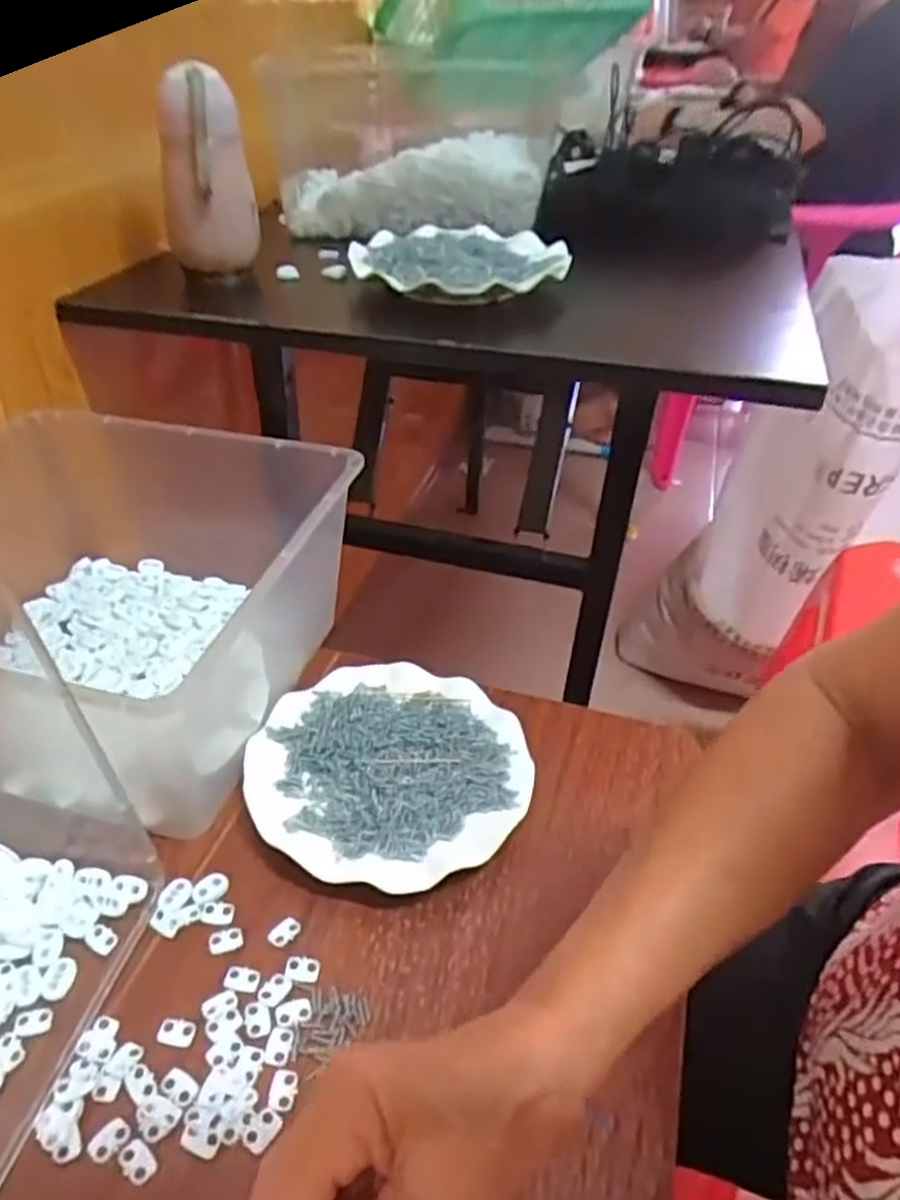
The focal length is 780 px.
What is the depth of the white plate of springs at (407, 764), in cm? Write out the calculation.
Endpoints: (242, 779), (535, 779)
Real size ≈ 19.5 cm
Apparent size = 535 − 242 = 293 px
Depth = focal length × real size / apparent size = 780 × 19.5 / 293 = 51.9 cm
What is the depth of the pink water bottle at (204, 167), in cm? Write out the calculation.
Endpoints: (192, 59), (219, 273)
Real size ≈ 17.9 cm
Apparent size = √((219 − 192)² + (273 − 59)²) = 216 px
Depth = focal length × real size / apparent size = 780 × 17.9 / 216 = 64.6 cm
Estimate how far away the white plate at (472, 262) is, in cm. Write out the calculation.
Endpoints: (348, 261), (572, 261)
Real size ≈ 19.0 cm
Apparent size = 572 − 348 = 224 px
Depth = focal length × real size / apparent size = 780 × 19.0 / 224 = 66.2 cm
